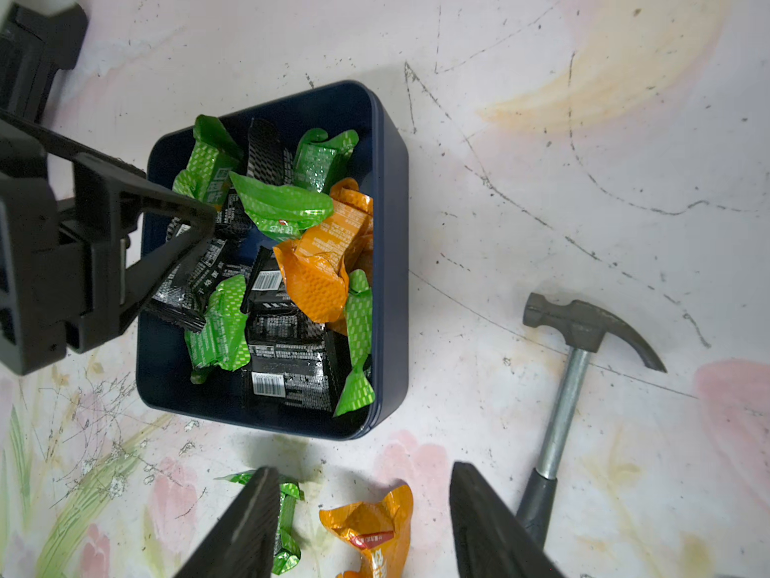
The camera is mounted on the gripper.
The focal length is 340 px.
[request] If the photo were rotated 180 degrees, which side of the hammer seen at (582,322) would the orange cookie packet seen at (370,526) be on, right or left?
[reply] right
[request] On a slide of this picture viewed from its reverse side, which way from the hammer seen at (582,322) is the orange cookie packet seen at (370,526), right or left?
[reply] right
